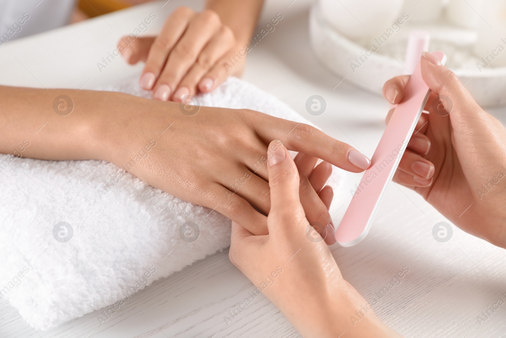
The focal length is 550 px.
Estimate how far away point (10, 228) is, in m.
0.365
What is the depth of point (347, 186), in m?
0.453
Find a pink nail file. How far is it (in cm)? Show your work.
Position in the image: (385, 159)
Edge pixels: (344, 245), (437, 51)
Span in the image = sqrt((437 - 344)**2 + (245 - 51)**2) = 215 px
Physical span ~ 14.5 cm
Depth = focal length * physical span / span in the image = 550 * 14.5 / 215 = 37.1 cm
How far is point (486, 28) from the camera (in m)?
0.530
